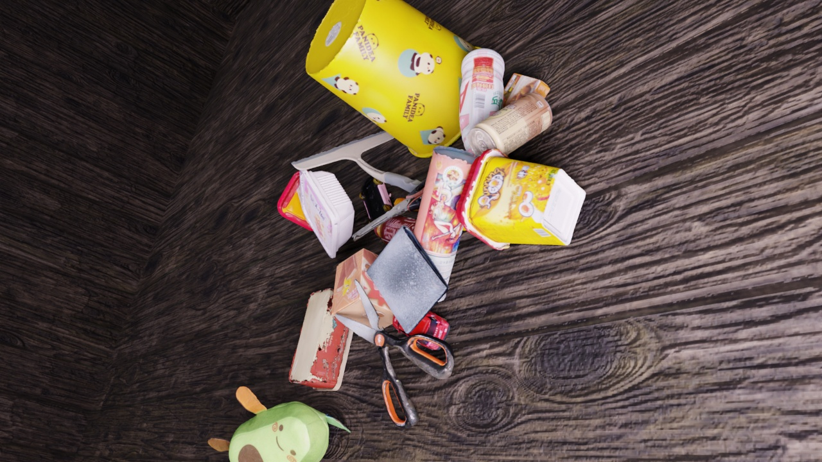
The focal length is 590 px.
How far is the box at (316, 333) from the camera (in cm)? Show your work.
Opposite edges: (330, 288), (306, 386)
True size ≈ 17.8 cm
Size in pixels = sqrt((330 - 306)^2 + (386 - 288)^2) = 101 px
Distance from the camera = focal length * true size / size in pixels = 590 * 17.8 / 101 = 104.0 cm
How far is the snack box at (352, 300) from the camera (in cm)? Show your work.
Opposite edges: (365, 248), (365, 324)
True size ≈ 12.4 cm
Size in pixels = 324 - 248 = 76 px
Distance from the camera = focal length * true size / size in pixels = 590 * 12.4 / 76 = 96.3 cm
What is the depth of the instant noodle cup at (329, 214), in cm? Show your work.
Opposite edges: (300, 170), (344, 243)
True size ≈ 16.7 cm
Size in pixels = sqrt((344 - 300)^2 + (243 - 170)^2) = 85 px
Distance from the camera = focal length * true size / size in pixels = 590 * 16.7 / 85 = 115.9 cm
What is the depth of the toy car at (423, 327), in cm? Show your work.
Opposite edges: (393, 320), (440, 347)
True size ≈ 8.0 cm
Size in pixels = sqrt((440 - 393)^2 + (347 - 320)^2) = 54 px
Distance from the camera = focal length * true size / size in pixels = 590 * 8.0 / 54 = 87.4 cm
